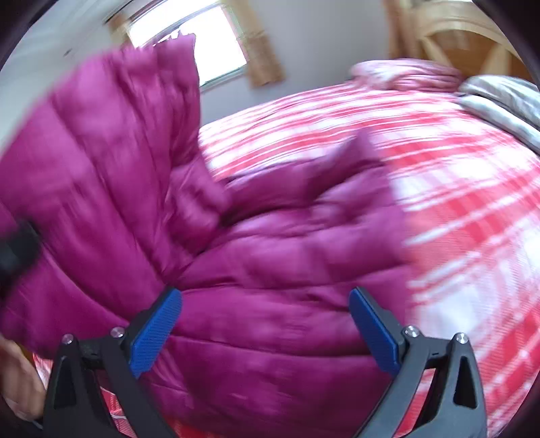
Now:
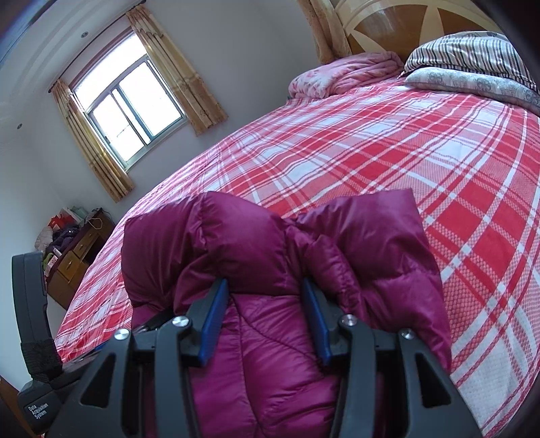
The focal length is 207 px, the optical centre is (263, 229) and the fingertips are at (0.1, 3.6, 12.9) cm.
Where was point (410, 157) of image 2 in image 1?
[440, 160]
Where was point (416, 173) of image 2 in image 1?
[441, 171]
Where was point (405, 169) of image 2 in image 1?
[434, 167]
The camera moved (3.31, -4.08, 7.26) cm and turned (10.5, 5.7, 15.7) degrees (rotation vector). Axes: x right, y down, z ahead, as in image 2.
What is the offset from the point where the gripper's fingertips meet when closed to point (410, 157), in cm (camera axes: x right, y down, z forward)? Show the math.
In image 1: (440, 160)
Lens distortion: too large to triangulate
Depth ≈ 20.6 cm
Right of the camera ≈ 19.1 cm
Down from the camera ≈ -9.4 cm
From the fingertips = (right, down, depth) - fingertips = (19.1, -9.4, 20.6) - (0.1, 3.6, 12.9) = (19.0, -13.0, 7.7) cm
Would the fingertips close on that exact spot? no
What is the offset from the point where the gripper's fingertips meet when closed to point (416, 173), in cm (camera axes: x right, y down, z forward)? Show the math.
In image 1: (441, 171)
Lens distortion: too large to triangulate
Depth ≈ 18.3 cm
Right of the camera ≈ 17.6 cm
Down from the camera ≈ -6.5 cm
From the fingertips = (right, down, depth) - fingertips = (17.6, -6.5, 18.3) - (0.1, 3.6, 12.9) = (17.5, -10.1, 5.4) cm
Would the fingertips close on that exact spot? no
